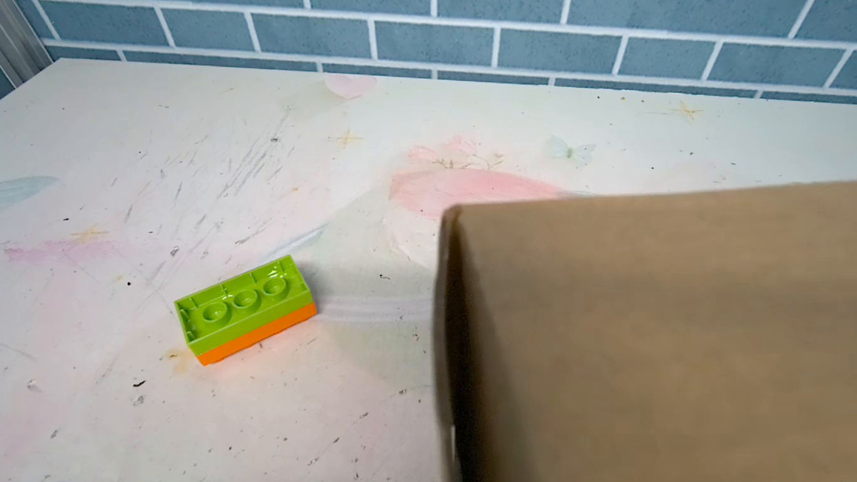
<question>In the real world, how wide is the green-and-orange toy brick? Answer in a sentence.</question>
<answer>The real-world width of the green-and-orange toy brick is close to 0.039 m.</answer>
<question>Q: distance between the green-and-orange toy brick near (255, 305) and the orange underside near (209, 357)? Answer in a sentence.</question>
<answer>The Euclidean distance from the green-and-orange toy brick near (255, 305) to the orange underside near (209, 357) measures 0.034 m.</answer>
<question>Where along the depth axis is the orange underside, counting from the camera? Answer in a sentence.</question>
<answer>Relative to the camera, the orange underside sits at a depth of 0.230 m.</answer>
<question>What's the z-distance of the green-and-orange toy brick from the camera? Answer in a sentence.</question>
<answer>The distance between the lens and the green-and-orange toy brick is 0.237 m.</answer>
